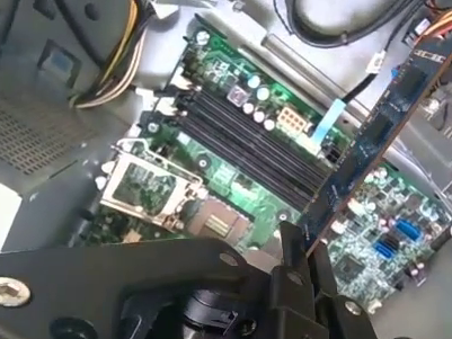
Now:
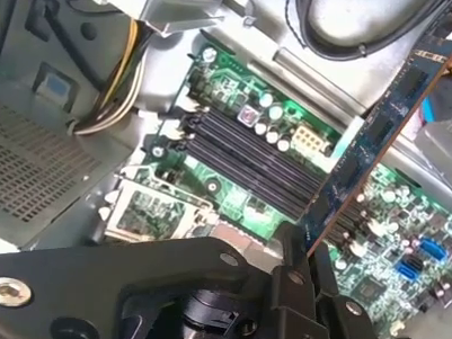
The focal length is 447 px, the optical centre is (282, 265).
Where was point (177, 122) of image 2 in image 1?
[171, 99]
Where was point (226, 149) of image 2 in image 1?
[216, 127]
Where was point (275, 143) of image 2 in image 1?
[262, 122]
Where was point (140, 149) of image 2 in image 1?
[136, 125]
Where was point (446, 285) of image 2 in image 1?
[421, 265]
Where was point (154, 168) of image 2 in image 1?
[149, 143]
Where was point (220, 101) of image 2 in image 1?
[211, 82]
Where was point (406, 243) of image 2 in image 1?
[383, 222]
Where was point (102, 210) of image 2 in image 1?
[98, 179]
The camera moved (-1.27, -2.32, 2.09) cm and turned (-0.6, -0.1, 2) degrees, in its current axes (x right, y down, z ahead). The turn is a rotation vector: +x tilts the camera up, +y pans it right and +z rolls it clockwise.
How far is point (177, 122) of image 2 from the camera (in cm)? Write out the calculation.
In image 1: (171, 99)
Lens distortion: small
With the camera's turn undone = (171, 99) rotated by (0.6, 0.1, -2) degrees = (166, 98)
Parallax in y = 98 - 122 = -24 px
Pixels from centre = 98 - 265 = -167 px
Depth = (focal length * move down - pixels from centre * move ahead) / parallax = (447 * (-2.32) - (-167) * 2.09) / (-24) = (-1037.04 - (-349.03)) / (-24) = -688.01 / (-24) = 28.7 cm
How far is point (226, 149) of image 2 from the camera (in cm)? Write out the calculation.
In image 1: (216, 127)
Lens distortion: small
With the camera's turn undone = (216, 127) rotated by (0.6, 0.1, -2) degrees = (212, 124)
Parallax in y = 124 - 149 = -25 px
Pixels from centre = 124 - 265 = -141 px
Depth = (focal length * move down - pixels from centre * move ahead) / parallax = (447 * (-2.32) - (-141) * 2.09) / (-25) = (-1037.04 - (-294.69)) / (-25) = -742.35 / (-25) = 29.7 cm
